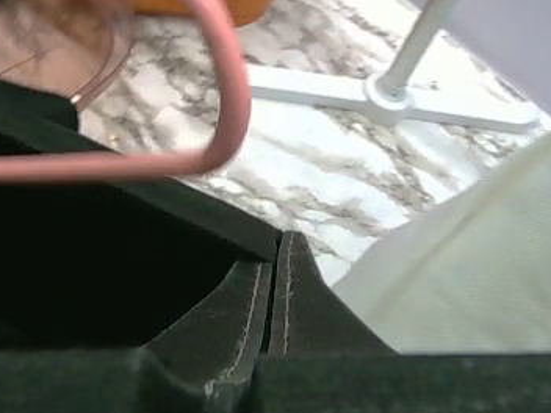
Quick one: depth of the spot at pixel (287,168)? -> 0.611 m
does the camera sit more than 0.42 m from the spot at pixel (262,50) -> yep
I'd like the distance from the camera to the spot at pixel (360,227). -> 0.594 m
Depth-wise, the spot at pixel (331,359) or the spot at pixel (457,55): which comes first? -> the spot at pixel (331,359)
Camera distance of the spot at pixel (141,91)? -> 0.620 m
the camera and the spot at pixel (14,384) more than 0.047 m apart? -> nope
